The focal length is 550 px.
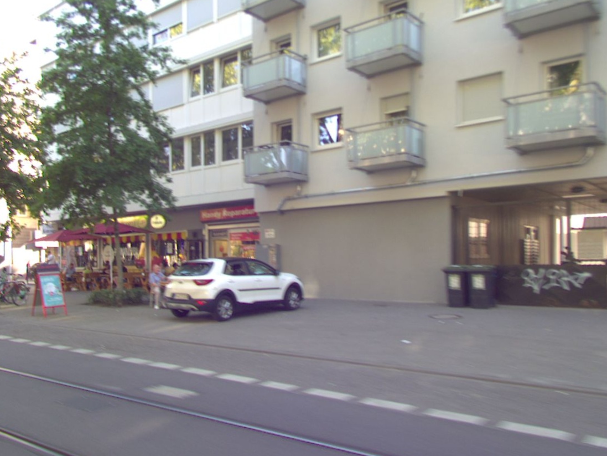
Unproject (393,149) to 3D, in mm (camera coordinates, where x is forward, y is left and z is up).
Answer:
(15081, -2316, 1988)

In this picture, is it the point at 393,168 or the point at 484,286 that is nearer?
the point at 484,286

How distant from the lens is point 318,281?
58.9 ft

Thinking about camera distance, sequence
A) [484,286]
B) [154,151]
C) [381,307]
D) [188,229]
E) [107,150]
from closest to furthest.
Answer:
[484,286], [381,307], [154,151], [107,150], [188,229]

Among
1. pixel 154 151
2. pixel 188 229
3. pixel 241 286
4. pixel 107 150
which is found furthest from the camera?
pixel 188 229

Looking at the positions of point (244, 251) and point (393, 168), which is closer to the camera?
point (393, 168)

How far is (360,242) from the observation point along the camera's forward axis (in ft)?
56.0

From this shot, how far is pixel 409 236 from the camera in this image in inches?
638

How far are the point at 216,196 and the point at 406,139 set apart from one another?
27.0 ft

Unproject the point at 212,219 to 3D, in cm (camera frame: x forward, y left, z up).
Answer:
(2154, 361, 35)

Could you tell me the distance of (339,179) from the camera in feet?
56.8

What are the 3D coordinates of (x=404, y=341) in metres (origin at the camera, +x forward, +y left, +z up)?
(10.02, -1.77, -1.96)

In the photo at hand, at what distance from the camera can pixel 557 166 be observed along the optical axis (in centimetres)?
1376

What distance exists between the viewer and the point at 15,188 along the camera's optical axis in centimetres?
2140

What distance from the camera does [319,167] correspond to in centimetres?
1778

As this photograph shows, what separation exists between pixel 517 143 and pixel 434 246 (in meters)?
3.66

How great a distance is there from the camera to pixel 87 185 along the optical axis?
17.7m

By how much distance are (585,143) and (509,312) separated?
13.3 feet

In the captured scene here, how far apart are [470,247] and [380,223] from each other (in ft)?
9.32

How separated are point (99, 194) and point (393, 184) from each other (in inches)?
395

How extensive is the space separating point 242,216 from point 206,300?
8438mm

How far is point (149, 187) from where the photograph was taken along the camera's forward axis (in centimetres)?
1702

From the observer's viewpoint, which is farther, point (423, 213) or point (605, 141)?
point (423, 213)
